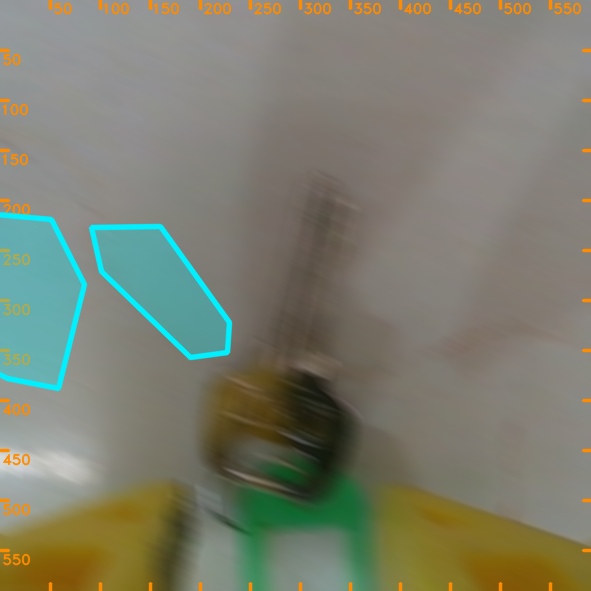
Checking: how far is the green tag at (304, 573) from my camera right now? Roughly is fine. 4 inches
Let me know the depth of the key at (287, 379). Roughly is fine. 4 inches
